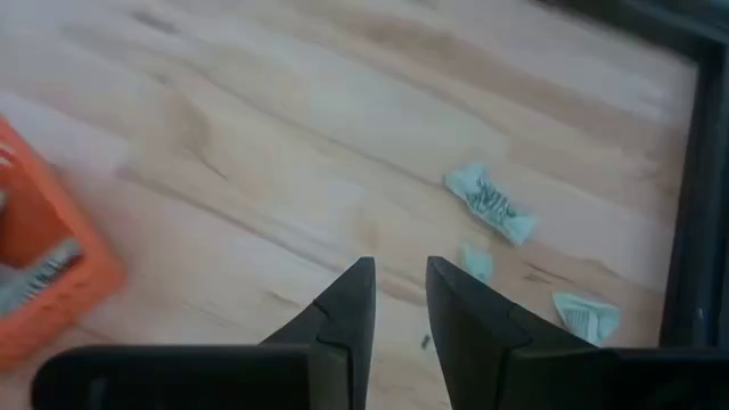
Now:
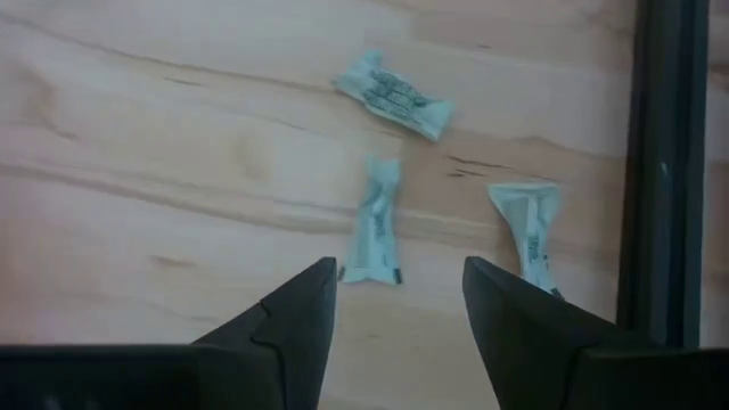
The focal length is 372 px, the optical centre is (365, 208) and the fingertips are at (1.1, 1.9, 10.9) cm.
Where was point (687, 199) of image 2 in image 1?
[717, 343]
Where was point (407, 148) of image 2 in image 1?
[494, 248]
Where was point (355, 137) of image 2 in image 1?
[454, 229]
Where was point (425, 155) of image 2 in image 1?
[508, 256]
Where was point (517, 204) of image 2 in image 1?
[577, 315]
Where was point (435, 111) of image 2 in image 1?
[522, 222]
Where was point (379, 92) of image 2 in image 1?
[480, 198]
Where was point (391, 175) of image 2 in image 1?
[479, 267]
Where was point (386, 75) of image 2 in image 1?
[488, 185]
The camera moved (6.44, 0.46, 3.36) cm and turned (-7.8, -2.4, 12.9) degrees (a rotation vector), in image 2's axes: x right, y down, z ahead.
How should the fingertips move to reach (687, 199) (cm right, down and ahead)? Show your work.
Match in image 1: (717, 343)
Lens distortion: small
Corrected for the turn = (717, 343) rotated by (7.8, 2.4, -12.9) degrees = (754, 209)
Shift in x = 754 − 687 = 67 px
Pixels from centre = 754 − 365 = 389 px
Depth = (focal length × move right − pixels from centre × move ahead) ÷ shift = (372 × 6.44 − 389 × 3.36) ÷ 67 = (2395.68 − 1307.04) ÷ 67 = 1088.64 ÷ 67 = 16.2 cm
Right of the camera ≈ 14.2 cm
Down from the camera ≈ -0.4 cm
From the fingertips = (right, down, depth) − fingertips = (14.2, -0.4, 16.2) − (1.1, 1.9, 10.9) = (13.1, -2.3, 5.3) cm
Would closing now pinch that exact spot? no
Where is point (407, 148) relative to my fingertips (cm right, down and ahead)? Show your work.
Match in image 1: (494, 248)
Lens distortion: small
Corrected for the turn = (494, 248) rotated by (7.8, 2.4, -12.9) degrees = (512, 166)
Shift in x = 512 − 407 = 105 px
Pixels from centre = 512 − 365 = 147 px
Depth = (focal length × move right − pixels from centre × move ahead) ÷ shift = (372 × 6.44 − 147 × 3.36) ÷ 105 = (2395.68 − 493.92) ÷ 105 = 1901.76 ÷ 105 = 18.1 cm
Right of the camera = (x − centre x) × depth ÷ focal length = (407 − 365) × 18.1 ÷ 372 = 2.0 cm
Down from the camera = (y − centre y) × depth ÷ focal length = (148 − 208) × 18.1 ÷ 372 = -2.9 cm
From the fingertips = (right, down, depth) − fingertips = (2.0, -2.9, 18.1) − (1.1, 1.9, 10.9) = (0.9, -4.8, 7.2) cm
Would closing now pinch that exact spot? no
